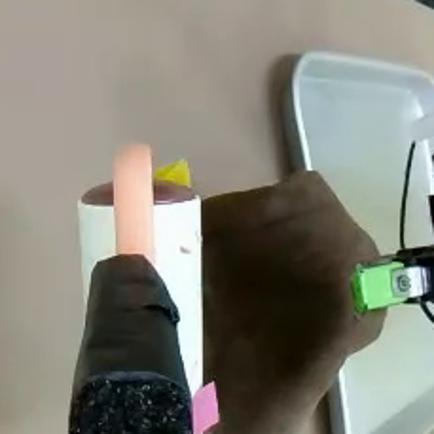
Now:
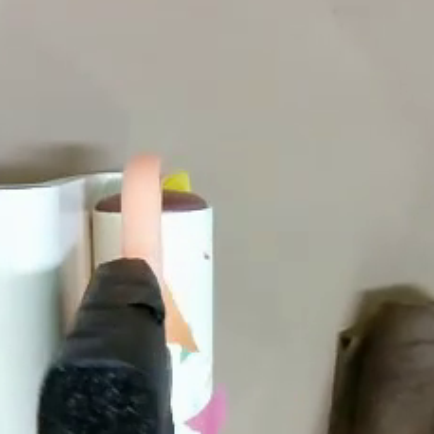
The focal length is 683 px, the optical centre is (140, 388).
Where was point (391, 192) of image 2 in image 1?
[160, 94]
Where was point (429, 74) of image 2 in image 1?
out of view
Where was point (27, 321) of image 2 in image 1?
out of view
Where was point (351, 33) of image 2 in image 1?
out of view
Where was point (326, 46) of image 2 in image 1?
out of view
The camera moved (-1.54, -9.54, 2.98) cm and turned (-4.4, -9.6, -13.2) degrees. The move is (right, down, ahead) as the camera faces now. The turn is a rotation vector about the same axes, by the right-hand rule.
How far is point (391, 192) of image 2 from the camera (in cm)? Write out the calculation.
In image 1: (160, 94)
Lens distortion: too large to triangulate
Estimated depth: about 36.1 cm
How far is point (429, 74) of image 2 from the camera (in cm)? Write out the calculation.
In image 1: out of view, so can't triangulate
Estimated depth: about 35.6 cm
